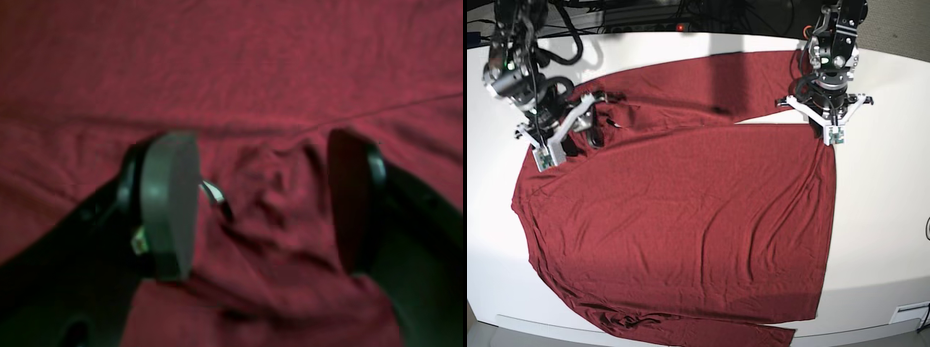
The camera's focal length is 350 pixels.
farther of the small white label located at (213, 193) and the surface at (418, 279) = small white label located at (213, 193)
spatial distance the small white label located at (213, 193) to the surface at (227, 45) (meters) = 0.10
range to the surface at (273, 303) (meters) = 0.21
Distance (the surface at (61, 34), the surface at (459, 96)) (meters) = 0.28
dist the surface at (418, 279) to the surface at (156, 104) (meters) = 0.20
